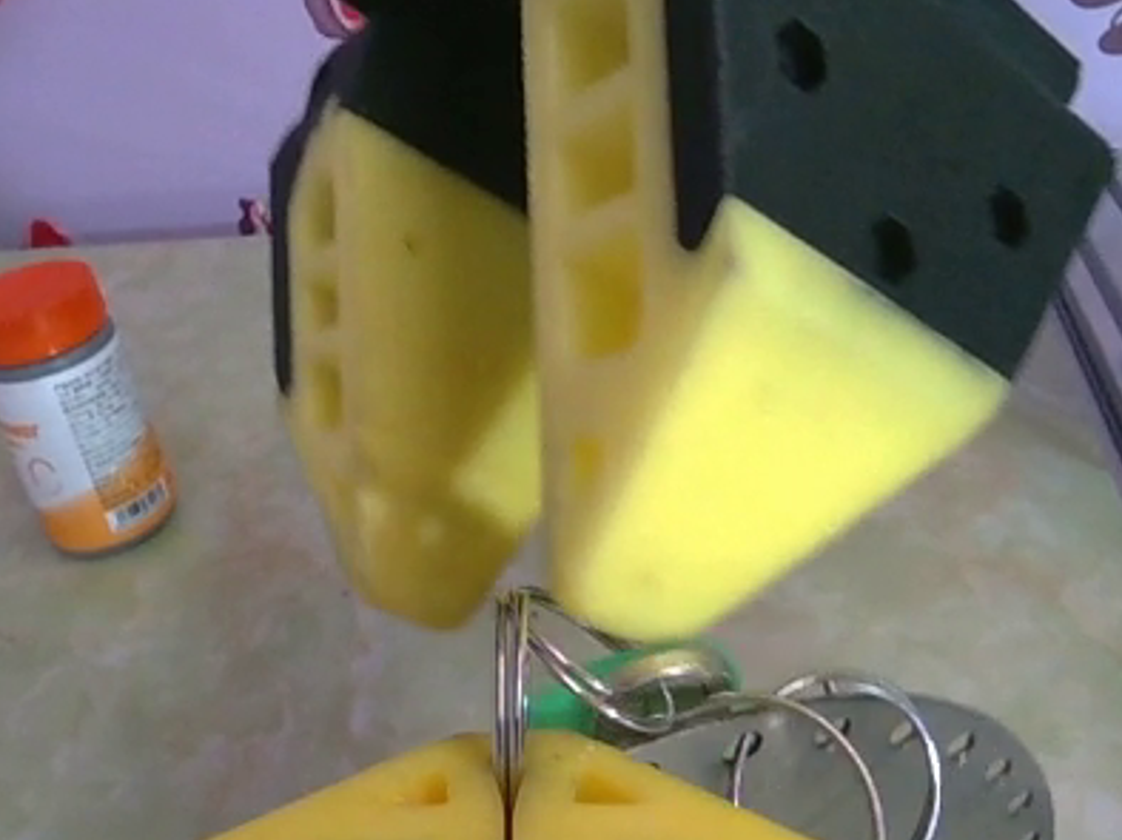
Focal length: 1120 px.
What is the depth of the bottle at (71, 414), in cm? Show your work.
True span: about 11.3 cm
Opposite edges: (14, 272), (123, 544)
Apparent span = sqrt((123 - 14)^2 + (544 - 272)^2) = 293 px
Depth = focal length * true span / apparent span = 1120 * 11.3 / 293 = 43.2 cm
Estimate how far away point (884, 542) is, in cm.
38.4
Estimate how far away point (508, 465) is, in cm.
14.0
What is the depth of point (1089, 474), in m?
0.399
